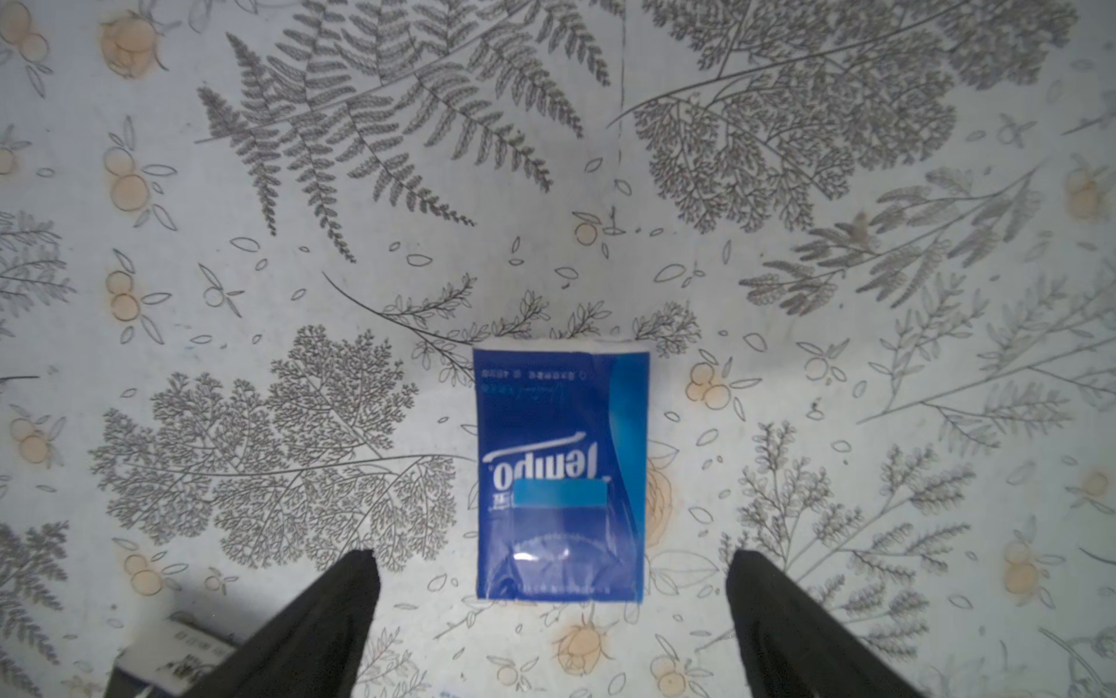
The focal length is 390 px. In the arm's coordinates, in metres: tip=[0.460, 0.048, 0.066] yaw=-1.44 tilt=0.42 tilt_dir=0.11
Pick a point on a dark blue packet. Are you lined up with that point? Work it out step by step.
Dark blue packet: at (558, 476)
Spot straight below the gripper: (554, 532)
Error right in the image ≈ 0.001 m
Error up in the image ≈ 0.016 m
Image right, in the arm's axes = (cos(yaw), sin(yaw)) = (cos(-1.44), sin(-1.44)) = (0.130, -0.991)
Image up, in the arm's axes = (-sin(yaw), cos(yaw)) = (0.991, 0.130)
Move = error right × image right + error up × image up = 0.001 × (0.130, -0.991) + 0.016 × (0.991, 0.130) = (0.016, 0.001) m
New position = tip + move = (0.460, 0.048) + (0.016, 0.001) = (0.476, 0.049) m
Length of the move = √(0.016² + 0.001²) = 0.016 m
Lined up (within 0.02 m)? 0.016 < 0.02, so yes
